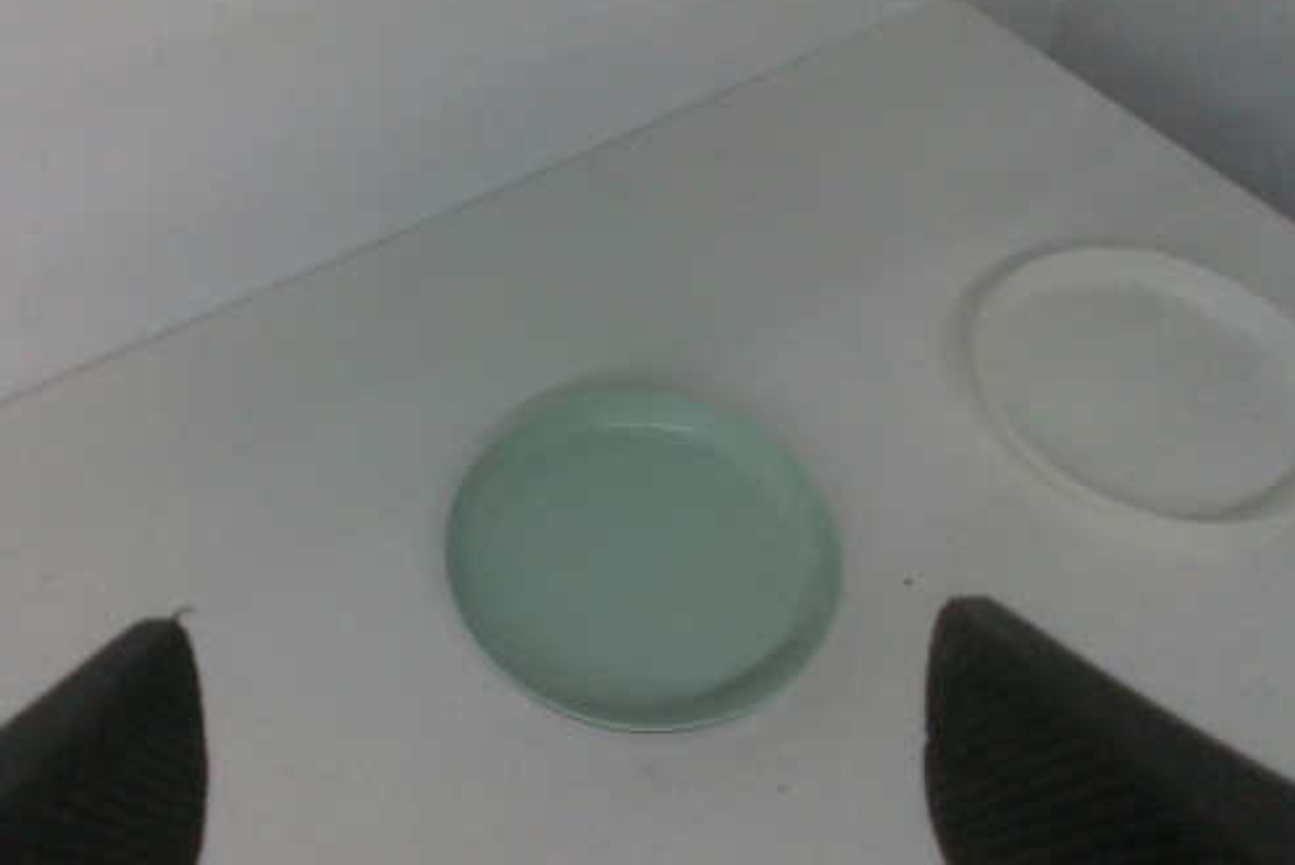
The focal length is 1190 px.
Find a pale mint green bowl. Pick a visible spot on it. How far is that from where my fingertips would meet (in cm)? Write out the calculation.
Where the fingertips would meet: at (575, 683), depth ≈ 11.9 cm
Pale mint green bowl: at (639, 540), depth ≈ 58.5 cm
Ahead = object depth - fingertip depth = 58.5 - 11.9 = 46.6 cm
Right of the fingertips ≈ 4.6 cm
Down from the fingertips ≈ 4.2 cm
Straight-line distance = √(ahead² + right² + down²) = √(46.6² + 4.6² + 4.2²) = 47.0 cm
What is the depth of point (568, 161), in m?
0.757
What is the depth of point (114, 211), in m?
0.604
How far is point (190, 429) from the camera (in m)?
0.637
